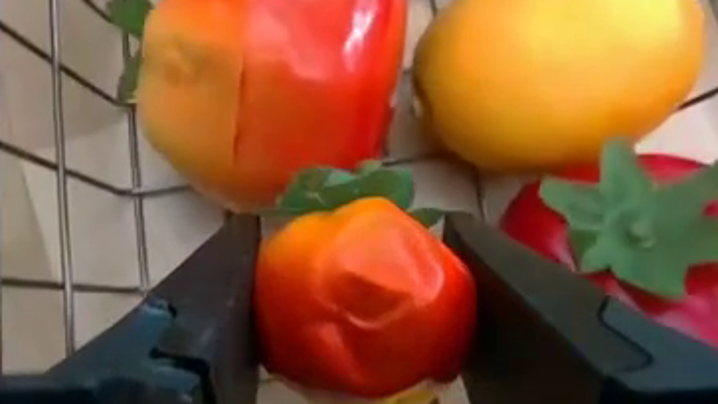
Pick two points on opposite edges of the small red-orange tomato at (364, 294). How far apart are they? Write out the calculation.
Real size ≈ 2.6 cm
Edge pixels: (364, 199), (364, 401)
Apparent size = 401 − 199 = 202 px
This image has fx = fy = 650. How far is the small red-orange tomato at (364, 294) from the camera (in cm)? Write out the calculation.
Depth = focal length × real size ÷ apparent size = 650 × 2.6 ÷ 202 = 8.4 cm
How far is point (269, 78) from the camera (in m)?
0.129
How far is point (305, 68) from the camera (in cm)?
13.1
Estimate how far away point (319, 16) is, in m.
0.133
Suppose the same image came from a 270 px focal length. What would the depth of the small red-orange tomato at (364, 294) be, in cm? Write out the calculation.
Depth = focal length × real size ÷ apparent size = 270 × 2.6 ÷ 202 = 3.5 cm
